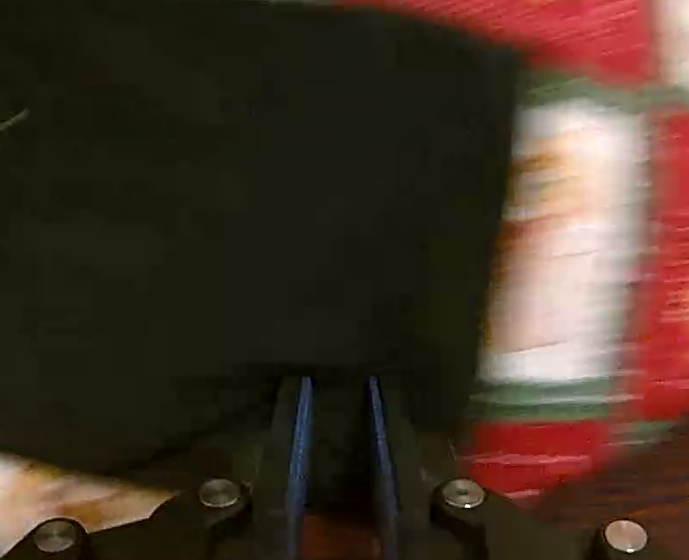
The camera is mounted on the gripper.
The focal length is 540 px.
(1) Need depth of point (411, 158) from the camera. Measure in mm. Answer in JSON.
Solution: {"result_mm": 133}
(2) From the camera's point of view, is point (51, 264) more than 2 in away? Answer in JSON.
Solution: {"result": true}
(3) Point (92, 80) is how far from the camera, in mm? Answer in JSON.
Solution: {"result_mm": 121}
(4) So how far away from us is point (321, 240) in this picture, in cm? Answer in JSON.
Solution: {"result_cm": 12.9}
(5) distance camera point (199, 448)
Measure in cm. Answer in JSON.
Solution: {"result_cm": 12.4}
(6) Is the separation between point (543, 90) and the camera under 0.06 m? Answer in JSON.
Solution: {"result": false}
